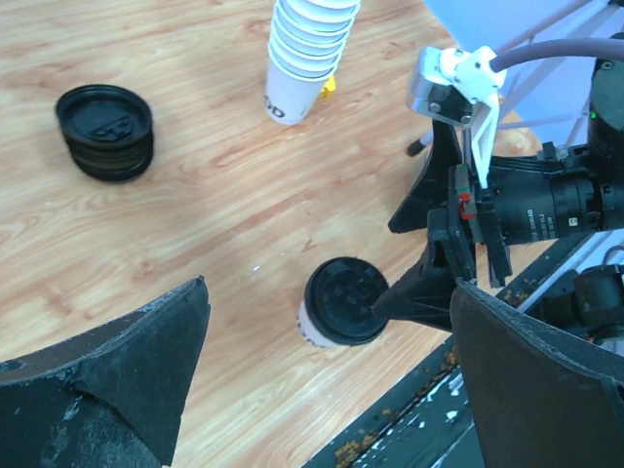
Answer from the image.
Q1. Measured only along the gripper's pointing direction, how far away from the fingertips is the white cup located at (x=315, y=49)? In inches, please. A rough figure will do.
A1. 15

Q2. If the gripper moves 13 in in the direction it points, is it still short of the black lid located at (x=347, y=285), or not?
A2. no

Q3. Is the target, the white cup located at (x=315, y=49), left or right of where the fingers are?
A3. left

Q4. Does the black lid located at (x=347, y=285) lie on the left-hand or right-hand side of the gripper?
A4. right

